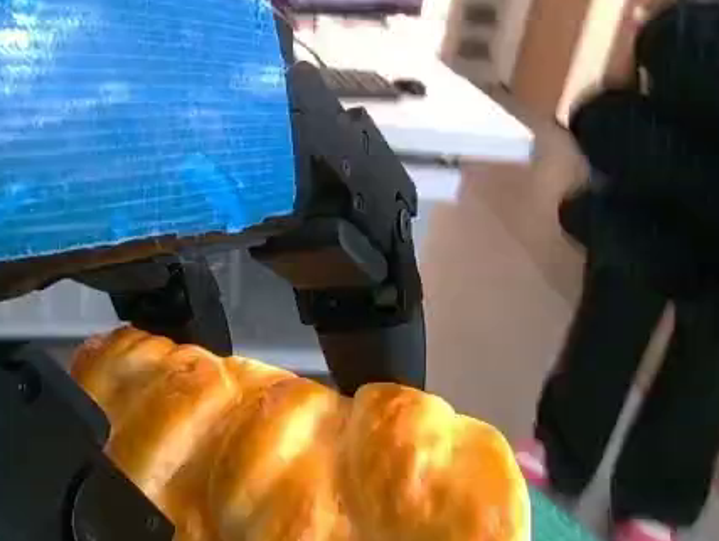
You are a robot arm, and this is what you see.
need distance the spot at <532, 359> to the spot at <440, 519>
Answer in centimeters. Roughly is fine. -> 182 cm
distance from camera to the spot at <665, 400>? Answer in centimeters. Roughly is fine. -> 121 cm
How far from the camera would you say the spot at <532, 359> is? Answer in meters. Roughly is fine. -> 1.86 m
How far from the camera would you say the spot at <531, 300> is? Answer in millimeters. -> 2179 mm
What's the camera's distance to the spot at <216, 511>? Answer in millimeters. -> 111 mm
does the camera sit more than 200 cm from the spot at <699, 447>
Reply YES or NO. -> NO
